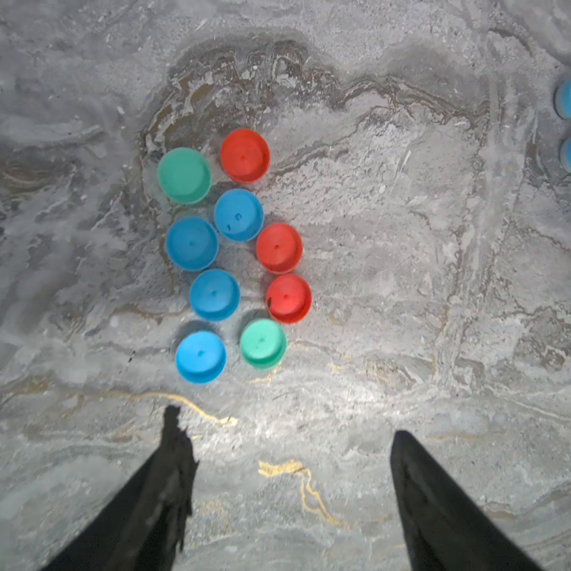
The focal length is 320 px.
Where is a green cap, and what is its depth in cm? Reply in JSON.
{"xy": [262, 336], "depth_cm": 18.1}
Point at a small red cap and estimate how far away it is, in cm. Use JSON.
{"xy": [278, 248], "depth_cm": 18.1}
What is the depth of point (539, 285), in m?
0.234
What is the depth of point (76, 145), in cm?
15.6
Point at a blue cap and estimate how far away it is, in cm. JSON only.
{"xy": [192, 242], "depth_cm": 16.8}
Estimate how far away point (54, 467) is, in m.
0.159
